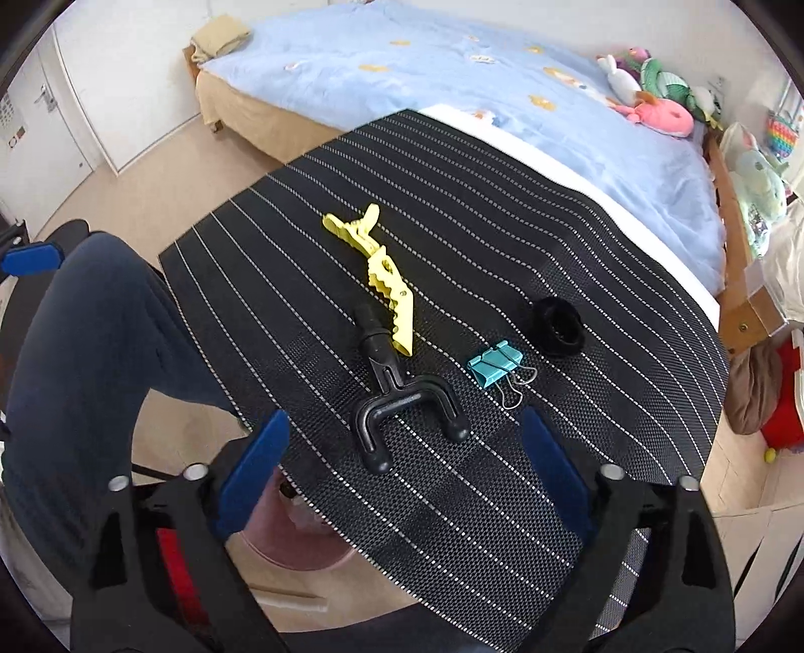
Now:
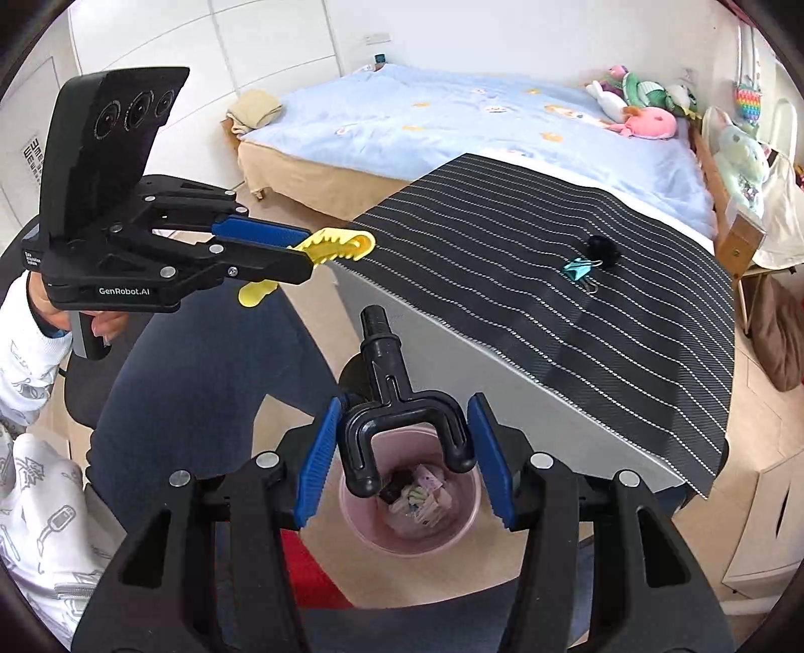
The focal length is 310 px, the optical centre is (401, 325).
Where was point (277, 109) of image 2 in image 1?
[242, 37]
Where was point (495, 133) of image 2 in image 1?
[471, 86]
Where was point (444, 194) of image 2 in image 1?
[343, 176]
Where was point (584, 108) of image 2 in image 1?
[590, 80]
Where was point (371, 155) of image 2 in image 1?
[313, 97]
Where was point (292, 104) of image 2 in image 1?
[261, 32]
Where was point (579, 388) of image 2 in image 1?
[427, 566]
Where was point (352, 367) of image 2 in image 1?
hidden
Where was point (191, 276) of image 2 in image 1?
moved
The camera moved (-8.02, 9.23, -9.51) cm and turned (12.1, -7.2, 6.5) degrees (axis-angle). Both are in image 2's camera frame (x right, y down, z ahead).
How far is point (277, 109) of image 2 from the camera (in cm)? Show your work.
Match in image 1: (242, 37)
Lens distortion: too large to triangulate
Estimated depth ≈ 112.2 cm
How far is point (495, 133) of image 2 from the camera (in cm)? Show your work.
Match in image 1: (471, 86)
Lens distortion: too large to triangulate
Estimated depth ≈ 65.9 cm
